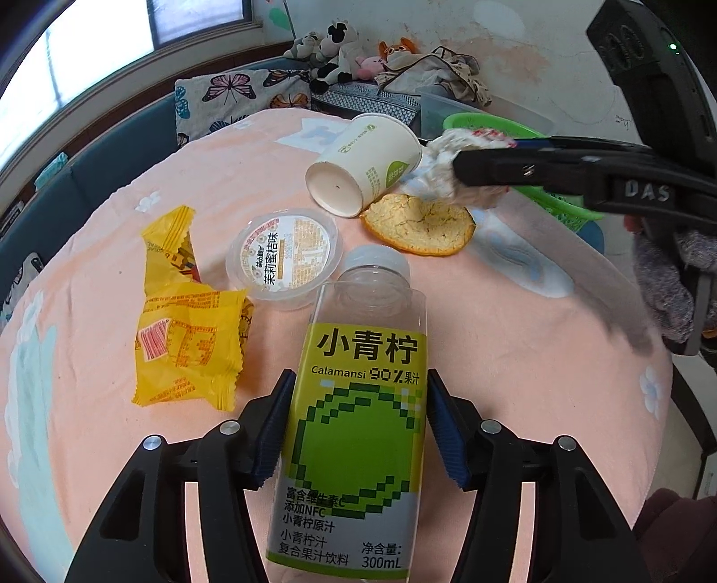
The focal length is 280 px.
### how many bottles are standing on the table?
just one

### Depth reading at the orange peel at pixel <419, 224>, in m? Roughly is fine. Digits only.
0.20

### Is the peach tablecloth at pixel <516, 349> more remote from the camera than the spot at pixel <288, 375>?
yes

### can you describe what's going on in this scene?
a gripper is at a table with a pink cloth, where there's a drink, some snack packaging and a piece of fruit peel. another gripper reaches in from the right holding something white and crumpled near a green basket. behind the table there's a blue sofa with a butterfly cushion and some stuffed toys.

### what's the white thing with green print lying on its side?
a paper cup

